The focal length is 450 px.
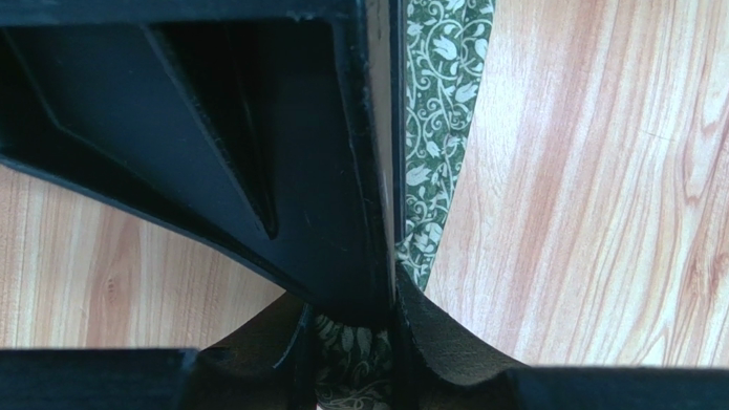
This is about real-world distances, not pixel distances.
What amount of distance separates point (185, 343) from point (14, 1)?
130 mm

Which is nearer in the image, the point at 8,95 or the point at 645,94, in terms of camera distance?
the point at 8,95

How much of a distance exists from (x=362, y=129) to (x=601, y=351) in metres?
0.144

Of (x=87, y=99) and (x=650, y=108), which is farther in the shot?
(x=650, y=108)

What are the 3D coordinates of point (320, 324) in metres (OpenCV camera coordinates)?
(-0.011, 0.029, 0.110)

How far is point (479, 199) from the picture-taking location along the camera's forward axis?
0.154 metres

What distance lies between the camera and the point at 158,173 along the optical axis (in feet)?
0.247

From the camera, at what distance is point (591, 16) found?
0.150m

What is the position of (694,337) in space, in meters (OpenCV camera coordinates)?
(0.118, 0.047, 0.160)

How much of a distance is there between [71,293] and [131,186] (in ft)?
0.339

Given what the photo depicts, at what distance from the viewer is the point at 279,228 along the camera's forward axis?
3.20 inches

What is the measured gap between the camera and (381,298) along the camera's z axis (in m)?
0.099

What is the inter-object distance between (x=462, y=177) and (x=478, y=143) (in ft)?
0.042

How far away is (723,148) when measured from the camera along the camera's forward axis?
15.5cm

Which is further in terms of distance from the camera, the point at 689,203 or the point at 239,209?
the point at 689,203

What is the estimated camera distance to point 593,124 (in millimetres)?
153

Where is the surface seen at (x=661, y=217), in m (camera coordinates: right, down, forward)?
(0.103, 0.004, 0.156)

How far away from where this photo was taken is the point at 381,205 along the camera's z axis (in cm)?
7.5

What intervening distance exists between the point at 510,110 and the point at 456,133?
0.021 meters

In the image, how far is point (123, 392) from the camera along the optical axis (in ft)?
0.104

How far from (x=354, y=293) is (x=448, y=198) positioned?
61 mm
